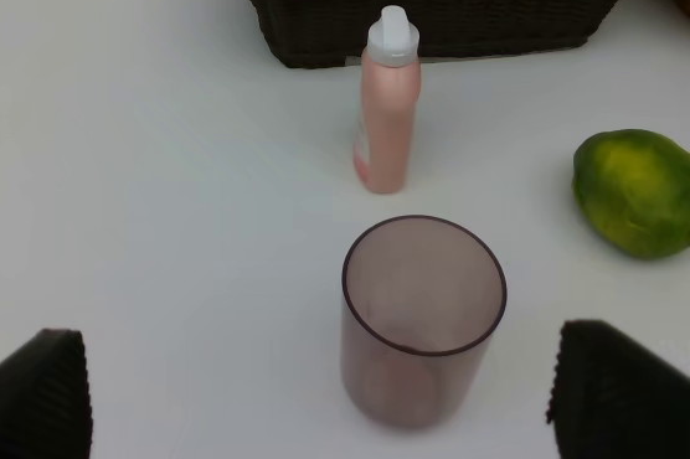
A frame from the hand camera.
### Which direction, left or right, would the pink bottle near (390, 62) travel in this view if relocated to the gripper's other side?
left

### Which piece, right or left, would the pink bottle near (390, 62) land in if the picture were sliced top to bottom at a point between the fruit near (631, 185) and the pink bottle near (390, 62)?
left

### After a horizontal flip of the picture, would the fruit near (631, 185) sit further to the left or right than the cup?
left

